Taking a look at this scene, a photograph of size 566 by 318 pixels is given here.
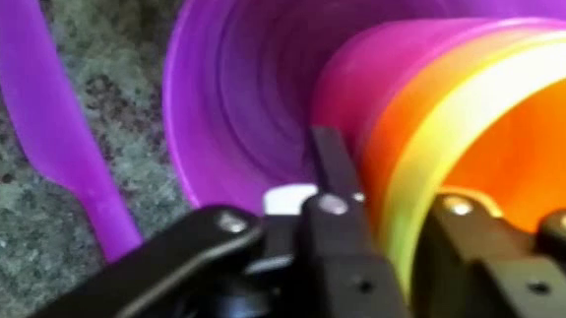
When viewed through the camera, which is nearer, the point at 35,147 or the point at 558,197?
the point at 558,197

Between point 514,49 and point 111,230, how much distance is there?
0.151 meters

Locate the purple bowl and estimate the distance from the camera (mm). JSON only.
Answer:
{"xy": [253, 40], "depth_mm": 226}

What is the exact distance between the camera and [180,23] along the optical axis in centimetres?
20.6

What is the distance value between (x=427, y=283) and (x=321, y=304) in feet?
0.135

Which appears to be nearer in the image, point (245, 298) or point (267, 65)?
point (245, 298)

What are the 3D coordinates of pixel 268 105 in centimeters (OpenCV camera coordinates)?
(-0.5, -1.7, 23.5)

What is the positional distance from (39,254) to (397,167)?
15.2 cm

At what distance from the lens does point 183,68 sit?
0.698ft

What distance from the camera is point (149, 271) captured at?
0.107 metres

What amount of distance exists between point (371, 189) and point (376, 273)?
0.039m

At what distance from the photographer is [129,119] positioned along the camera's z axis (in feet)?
0.767

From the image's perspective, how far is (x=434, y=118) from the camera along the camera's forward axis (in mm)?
130

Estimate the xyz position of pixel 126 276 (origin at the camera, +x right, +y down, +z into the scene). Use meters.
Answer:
(-0.023, 0.017, 0.105)

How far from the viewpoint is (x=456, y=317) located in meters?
0.115

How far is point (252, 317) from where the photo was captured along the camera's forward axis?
0.125 meters

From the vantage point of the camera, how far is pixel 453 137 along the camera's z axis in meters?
0.128
